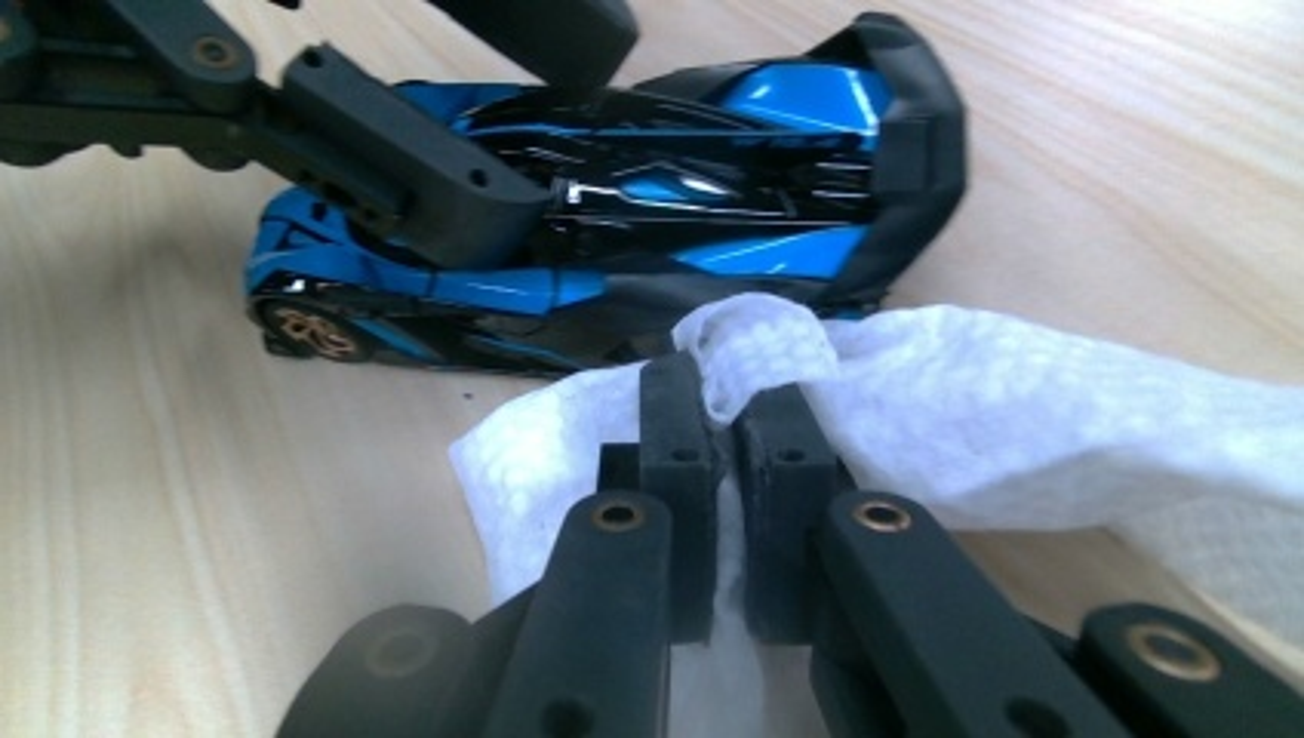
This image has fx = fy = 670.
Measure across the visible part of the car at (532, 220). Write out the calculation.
Actual size ≈ 13.6 cm
Edges: (247, 263), (965, 157)
Size in pixels = √((965 - 247)² + (263 - 157)²) = 726 px
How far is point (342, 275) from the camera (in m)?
0.13
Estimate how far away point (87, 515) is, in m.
0.14
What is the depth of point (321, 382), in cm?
14.7
